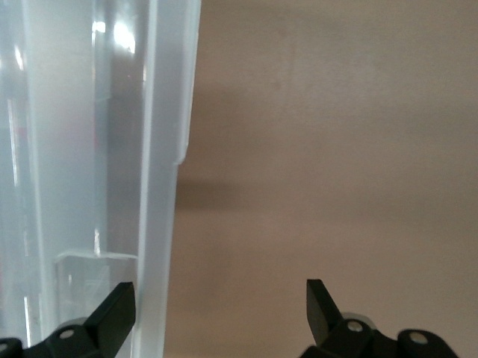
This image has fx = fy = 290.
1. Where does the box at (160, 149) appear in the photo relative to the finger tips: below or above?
above
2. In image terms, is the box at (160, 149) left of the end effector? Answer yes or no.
yes
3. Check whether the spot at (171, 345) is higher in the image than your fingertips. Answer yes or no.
no
